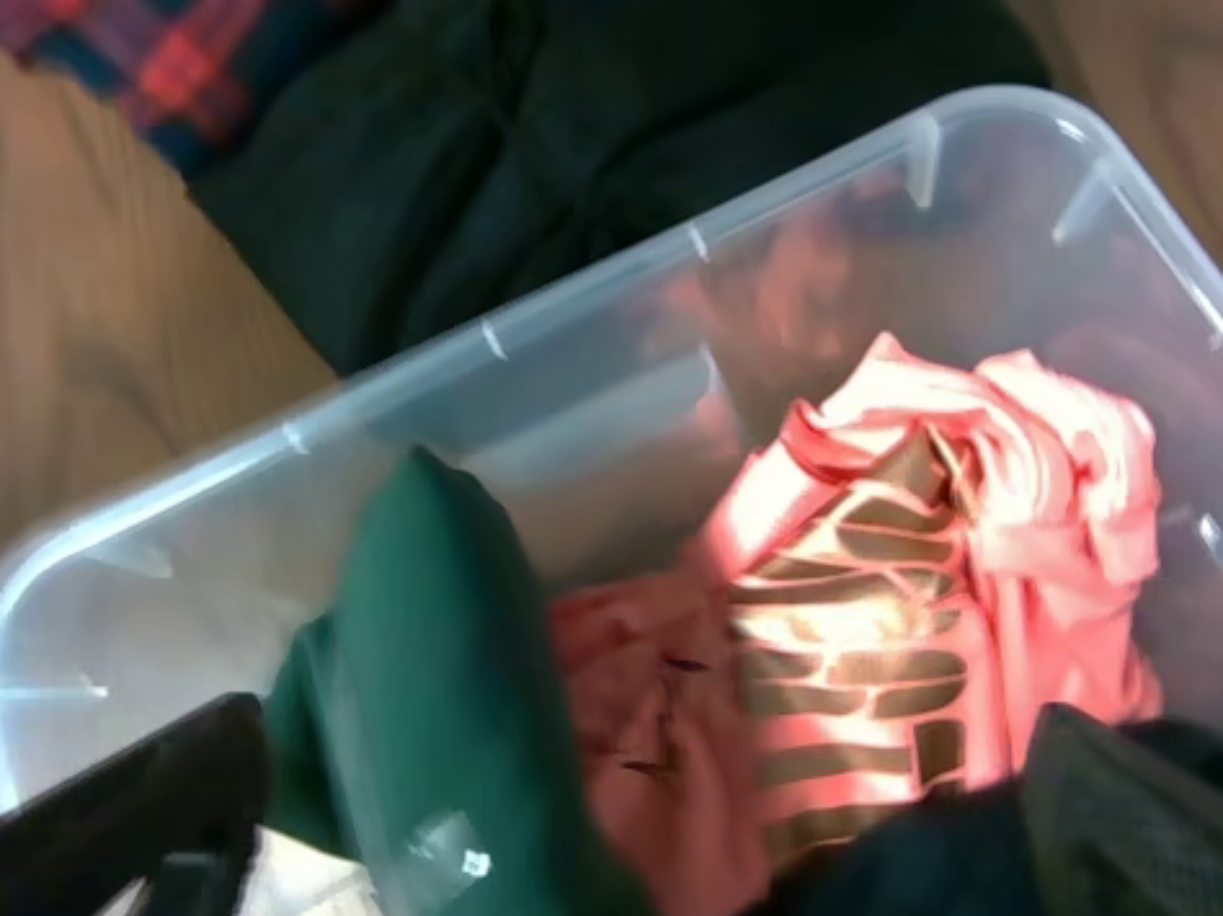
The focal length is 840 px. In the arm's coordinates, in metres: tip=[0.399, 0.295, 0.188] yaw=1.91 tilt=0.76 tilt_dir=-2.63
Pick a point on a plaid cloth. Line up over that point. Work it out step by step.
Plaid cloth: at (187, 60)
Going straight down, the gripper lands at: (736, 751)
Error right in the picture ≈ -0.220 m
Error up in the picture ≈ 0.269 m
Picture right, in the arm's axes = (cos(yaw), sin(yaw)) = (cos(1.91), sin(1.91)) = (-0.333, 0.943)
Picture up, in the arm's axes = (-sin(yaw), cos(yaw)) = (-0.943, -0.333)
Move = error right × picture right + error up × picture up = -0.220 × (-0.333, 0.943) + 0.269 × (-0.943, -0.333) = (-0.180, -0.297) m
Target = tip + move = (0.399, 0.295) + (-0.180, -0.297) = (0.219, -0.002) m
Length of the move = √((-0.180)² + (-0.297)²) = 0.347 m
Lined up before the move (within 0.02 m)? 0.347 ≥ 0.02, so no
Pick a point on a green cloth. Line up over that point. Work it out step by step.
Green cloth: at (416, 710)
Going straight down, the gripper lands at: (736, 751)
Error right in the picture ≈ -0.058 m
Error up in the picture ≈ 0.008 m
Picture right, in the arm's axes = (cos(yaw), sin(yaw)) = (cos(1.91), sin(1.91)) = (-0.333, 0.943)
Picture up, in the arm's axes = (-sin(yaw), cos(yaw)) = (-0.943, -0.333)
Move = error right × picture right + error up × picture up = -0.058 × (-0.333, 0.943) + 0.008 × (-0.943, -0.333) = (0.012, -0.057) m
Target = tip + move = (0.399, 0.295) + (0.012, -0.057) = (0.411, 0.238) m
Length of the move = √(0.012² + (-0.057)²) = 0.058 m
Lined up before the move (within 0.02 m)? 0.058 ≥ 0.02, so no
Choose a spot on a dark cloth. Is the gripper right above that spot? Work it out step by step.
Dark cloth: at (509, 132)
Going straight down, the gripper lands at: (736, 751)
Error right in the picture ≈ -0.078 m
Error up in the picture ≈ 0.214 m
Picture right, in the arm's axes = (cos(yaw), sin(yaw)) = (cos(1.91), sin(1.91)) = (-0.333, 0.943)
Picture up, in the arm's axes = (-sin(yaw), cos(yaw)) = (-0.943, -0.333)
Move = error right × picture right + error up × picture up = -0.078 × (-0.333, 0.943) + 0.214 × (-0.943, -0.333) = (-0.176, -0.145) m
Target = tip + move = (0.399, 0.295) + (-0.176, -0.145) = (0.223, 0.150) m
Length of the move = √((-0.176)² + (-0.145)²) = 0.228 m
Lined up (within 0.02 m)? 0.228 ≥ 0.02, so no
